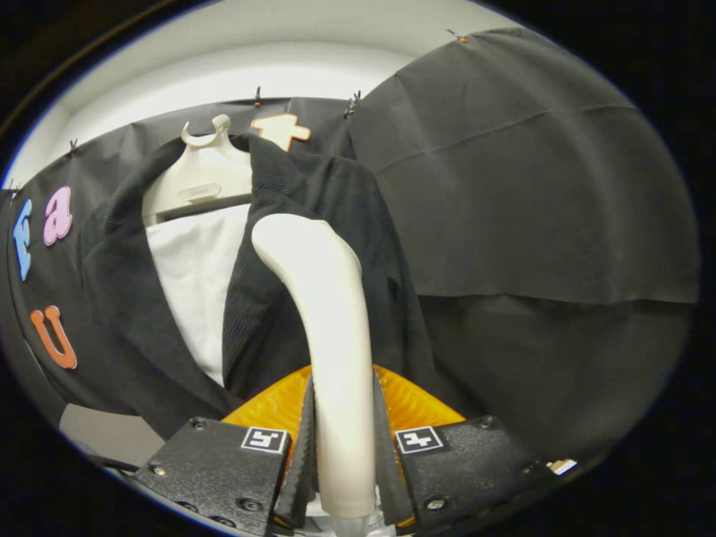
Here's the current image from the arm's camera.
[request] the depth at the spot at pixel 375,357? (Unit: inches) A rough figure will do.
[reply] 9 inches
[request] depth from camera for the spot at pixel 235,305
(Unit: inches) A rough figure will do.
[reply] 7 inches
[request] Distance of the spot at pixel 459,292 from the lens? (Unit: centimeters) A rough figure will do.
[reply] 50 centimeters
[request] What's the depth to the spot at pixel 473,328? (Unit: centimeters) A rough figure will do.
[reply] 50 centimeters
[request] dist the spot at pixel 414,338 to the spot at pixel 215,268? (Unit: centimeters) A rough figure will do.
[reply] 25 centimeters
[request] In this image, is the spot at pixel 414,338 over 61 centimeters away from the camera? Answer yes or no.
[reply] no
